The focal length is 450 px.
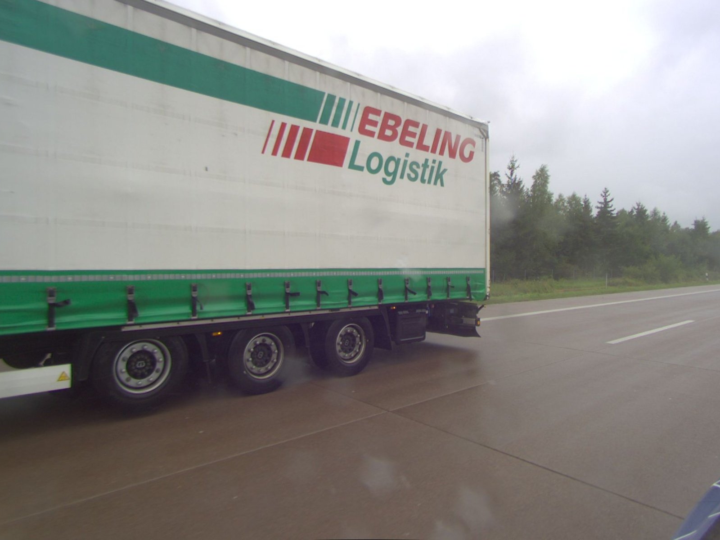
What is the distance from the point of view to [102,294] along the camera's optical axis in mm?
4224

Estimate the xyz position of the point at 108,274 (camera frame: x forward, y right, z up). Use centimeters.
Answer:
(426, -237, -4)

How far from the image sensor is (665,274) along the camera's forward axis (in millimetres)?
53999

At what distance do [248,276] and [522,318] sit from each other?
32.3ft

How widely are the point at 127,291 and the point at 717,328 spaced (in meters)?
12.9

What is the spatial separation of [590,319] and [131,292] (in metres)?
11.9

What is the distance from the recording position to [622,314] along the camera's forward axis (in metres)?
13.8

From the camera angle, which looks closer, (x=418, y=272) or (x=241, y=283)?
(x=241, y=283)

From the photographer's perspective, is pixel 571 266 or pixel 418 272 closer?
pixel 418 272

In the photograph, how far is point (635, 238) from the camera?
6279cm

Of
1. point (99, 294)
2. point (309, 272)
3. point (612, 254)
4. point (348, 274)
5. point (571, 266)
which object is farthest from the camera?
point (612, 254)

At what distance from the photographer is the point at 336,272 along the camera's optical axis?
577 cm

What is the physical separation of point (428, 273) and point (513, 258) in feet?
134

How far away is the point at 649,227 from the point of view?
228 feet

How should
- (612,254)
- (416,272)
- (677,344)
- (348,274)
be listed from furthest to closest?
1. (612,254)
2. (677,344)
3. (416,272)
4. (348,274)

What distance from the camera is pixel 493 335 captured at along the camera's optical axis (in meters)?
9.48

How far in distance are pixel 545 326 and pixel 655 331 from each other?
236 centimetres

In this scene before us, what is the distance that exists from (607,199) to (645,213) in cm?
2080

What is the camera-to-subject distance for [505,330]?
10.3 metres

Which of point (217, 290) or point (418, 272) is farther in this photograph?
point (418, 272)

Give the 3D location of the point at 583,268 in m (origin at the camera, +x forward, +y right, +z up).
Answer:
(55.79, 28.20, 0.19)

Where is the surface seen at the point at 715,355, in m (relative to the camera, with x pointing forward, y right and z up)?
(7.41, 5.98, -1.39)

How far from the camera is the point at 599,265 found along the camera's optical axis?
58.3 meters
